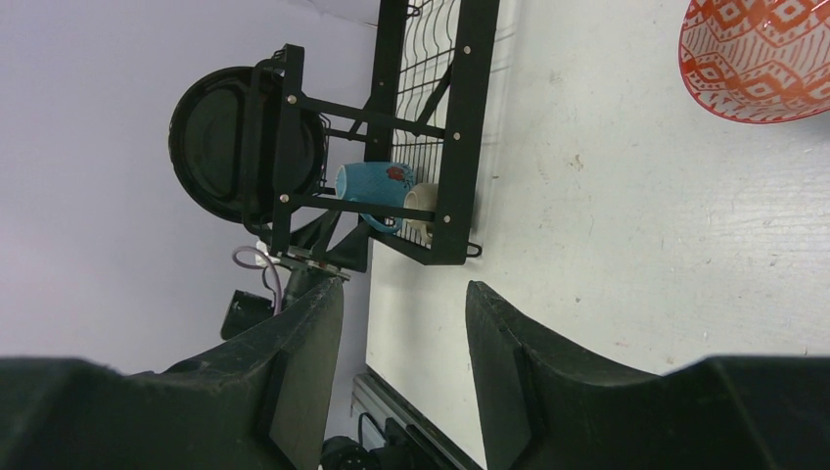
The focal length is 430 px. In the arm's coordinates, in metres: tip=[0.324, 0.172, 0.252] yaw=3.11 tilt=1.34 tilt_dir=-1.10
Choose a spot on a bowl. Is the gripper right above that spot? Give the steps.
Bowl: at (753, 41)
Going straight down, the gripper lands at: (770, 291)
Offset right in the picture ~ 0.016 m (as if seen from straight overhead; perspective puts the point's pixel left of the landing spot)
Offset up in the picture ~ 0.151 m
Picture right, in the arm's axes = (cos(yaw), sin(yaw)) = (cos(3.11), sin(3.11)) = (-1.000, 0.032)
Picture up, in the arm's axes = (-sin(yaw), cos(yaw)) = (-0.032, -1.000)
Move = offset right * picture right + offset up * picture up = 0.016 * (-1.000, 0.032) + 0.151 * (-0.032, -1.000) = (-0.021, -0.150) m
Goal = tip + move = (0.324, 0.172) + (-0.021, -0.150) = (0.303, 0.022) m
Distance to move = sqrt((-0.021)**2 + (-0.150)**2) = 0.151 m
Lined up (within 0.02 m)? 0.151 >= 0.02, so no
